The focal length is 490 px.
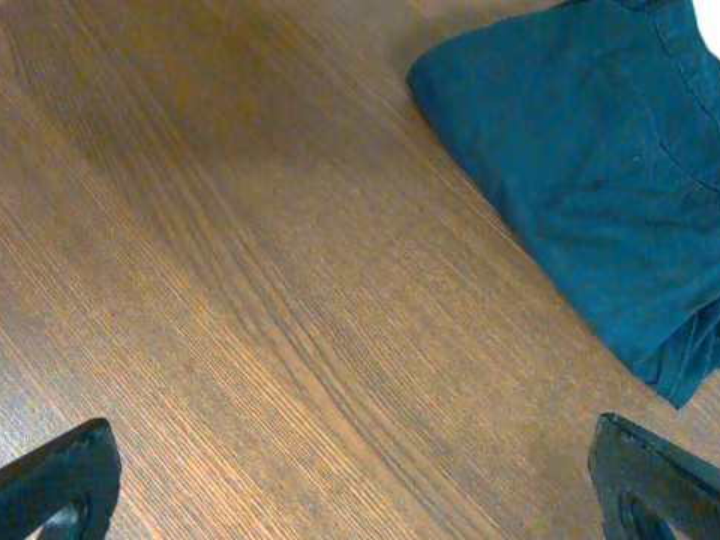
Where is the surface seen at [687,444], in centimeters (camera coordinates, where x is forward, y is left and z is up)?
(29.6, -20.1, -10.7)

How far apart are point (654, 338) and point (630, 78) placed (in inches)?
7.32

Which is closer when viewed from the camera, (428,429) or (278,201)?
(428,429)

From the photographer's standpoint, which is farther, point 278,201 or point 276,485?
point 278,201

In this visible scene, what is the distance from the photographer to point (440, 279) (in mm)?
314

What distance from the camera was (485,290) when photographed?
316mm

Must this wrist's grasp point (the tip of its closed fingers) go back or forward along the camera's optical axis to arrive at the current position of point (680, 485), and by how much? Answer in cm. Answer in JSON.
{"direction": "back", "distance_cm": 2.5}

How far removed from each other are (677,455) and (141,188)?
0.31 meters

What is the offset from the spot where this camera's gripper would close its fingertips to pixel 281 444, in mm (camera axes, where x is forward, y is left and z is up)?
(168, 42, -61)

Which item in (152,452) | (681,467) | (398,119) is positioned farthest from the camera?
(398,119)

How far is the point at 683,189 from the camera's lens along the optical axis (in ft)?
1.05

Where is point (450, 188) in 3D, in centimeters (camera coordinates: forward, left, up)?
(34.1, -6.4, 5.7)

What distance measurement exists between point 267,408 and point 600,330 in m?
0.20

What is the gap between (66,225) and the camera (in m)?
0.29

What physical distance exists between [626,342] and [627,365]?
0.02m

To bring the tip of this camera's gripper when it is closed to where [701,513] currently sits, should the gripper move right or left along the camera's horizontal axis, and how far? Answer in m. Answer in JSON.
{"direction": "right", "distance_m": 0.048}

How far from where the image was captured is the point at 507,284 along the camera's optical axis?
0.32m

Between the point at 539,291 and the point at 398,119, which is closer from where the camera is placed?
the point at 539,291

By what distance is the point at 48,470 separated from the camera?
7.4 centimetres

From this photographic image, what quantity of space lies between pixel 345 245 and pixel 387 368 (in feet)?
0.27

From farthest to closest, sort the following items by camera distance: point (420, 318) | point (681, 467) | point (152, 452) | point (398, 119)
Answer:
point (398, 119) > point (420, 318) > point (152, 452) > point (681, 467)

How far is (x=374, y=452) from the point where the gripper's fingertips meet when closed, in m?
0.19

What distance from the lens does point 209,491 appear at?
25.0cm

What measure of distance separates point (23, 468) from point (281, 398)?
20.6 centimetres

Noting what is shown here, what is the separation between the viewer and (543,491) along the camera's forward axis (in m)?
0.27

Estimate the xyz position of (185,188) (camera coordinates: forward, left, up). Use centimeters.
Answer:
(31.3, 11.2, 5.3)

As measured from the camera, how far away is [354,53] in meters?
0.38
